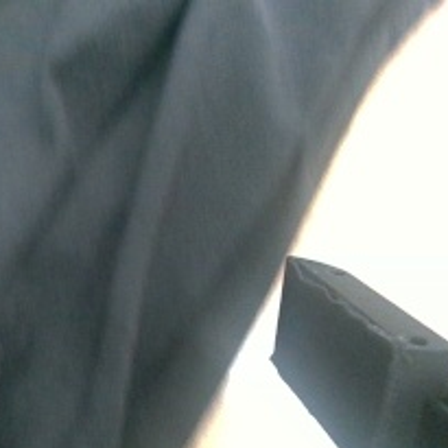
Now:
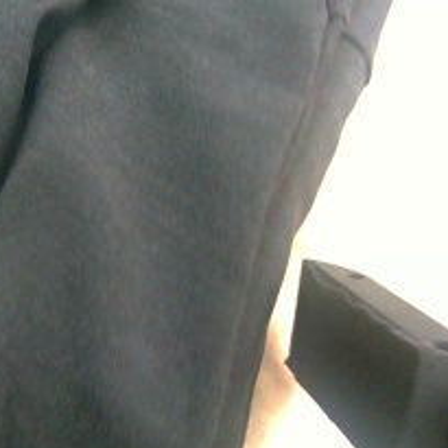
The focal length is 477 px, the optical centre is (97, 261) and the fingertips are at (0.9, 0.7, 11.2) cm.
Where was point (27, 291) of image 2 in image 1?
[305, 77]
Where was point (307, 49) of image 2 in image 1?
out of view
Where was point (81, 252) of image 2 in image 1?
[319, 63]
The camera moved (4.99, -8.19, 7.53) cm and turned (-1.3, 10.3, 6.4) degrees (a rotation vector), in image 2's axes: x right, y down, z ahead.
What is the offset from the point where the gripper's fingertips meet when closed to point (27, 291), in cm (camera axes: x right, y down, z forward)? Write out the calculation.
Same point in image 1: (305, 77)
Lens distortion: small
Corrected for the turn = (305, 77) rotated by (1.3, -10.3, -6.4) degrees = (190, 59)
Shift in y = 59 - 291 = -232 px
Pixels from centre = 59 - 261 = -202 px
Depth = (focal length * move down - pixels from centre * move ahead) / shift = (477 * (-8.19) - (-202) * 7.53) / (-232) = (-3906.63 - (-1521.06)) / (-232) = -2385.57 / (-232) = 10.3 cm
Right of the camera = (x - centre x) * depth / focal length = (27 - 97) * 10.3 / 477 = -1.5 cm
Down from the camera = (y - centre y) * depth / focal length = (291 - 261) * 10.3 / 477 = 0.6 cm
Offset = (right, down, depth) - fingertips = (-1.5, 0.6, 10.3) - (0.9, 0.7, 11.2) = (-2.4, -0.1, -0.9) cm
Would the fingertips close on that exact spot? maybe
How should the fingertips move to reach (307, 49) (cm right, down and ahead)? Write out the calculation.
Same point in image 1: out of view, so can't triangulate
Estimated depth: about 13.9 cm
Right of the camera = (x - centre x) * depth / focal length = (307 - 97) * 13.9 / 477 = 6.1 cm
Down from the camera = (y - centre y) * depth / focal length = (49 - 261) * 13.9 / 477 = -6.2 cm
Offset = (right, down, depth) - fingertips = (6.1, -6.2, 13.9) - (0.9, 0.7, 11.2) = (5.2, -6.9, 2.7) cm
Would the fingertips close on that exact spot? no
